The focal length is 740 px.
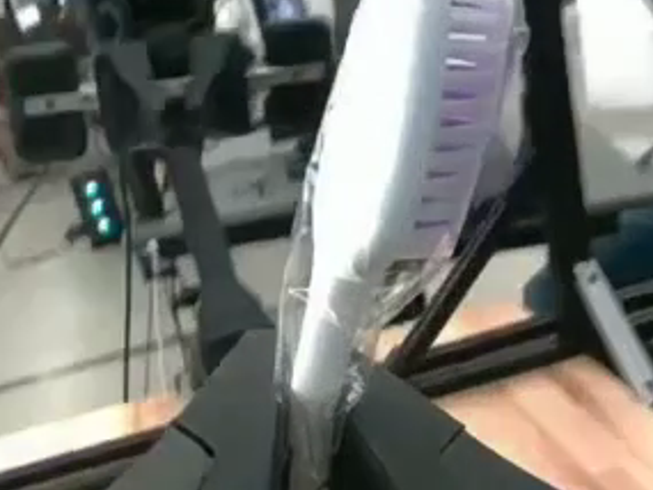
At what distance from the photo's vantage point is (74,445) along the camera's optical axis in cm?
86.2

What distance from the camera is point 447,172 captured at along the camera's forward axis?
0.078m

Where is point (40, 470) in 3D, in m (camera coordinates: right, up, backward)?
(-0.327, -0.258, -0.811)

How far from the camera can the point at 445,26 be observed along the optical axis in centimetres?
7.3

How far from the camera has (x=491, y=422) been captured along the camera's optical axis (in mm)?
783

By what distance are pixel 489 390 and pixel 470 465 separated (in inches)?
31.27

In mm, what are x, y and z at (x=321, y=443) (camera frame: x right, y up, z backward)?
(-1, -23, -85)

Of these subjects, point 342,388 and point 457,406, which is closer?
point 342,388

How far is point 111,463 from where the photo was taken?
0.814 metres

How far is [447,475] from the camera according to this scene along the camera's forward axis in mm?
68

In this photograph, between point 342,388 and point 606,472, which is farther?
point 606,472

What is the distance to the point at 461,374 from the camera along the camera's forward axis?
845 mm

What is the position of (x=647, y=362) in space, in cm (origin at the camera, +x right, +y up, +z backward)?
(31.1, -11.6, -77.6)

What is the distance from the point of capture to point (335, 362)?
84 mm

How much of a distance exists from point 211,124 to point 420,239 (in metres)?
0.355

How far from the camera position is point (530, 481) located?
0.067 metres

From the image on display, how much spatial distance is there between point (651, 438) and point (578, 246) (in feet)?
0.630
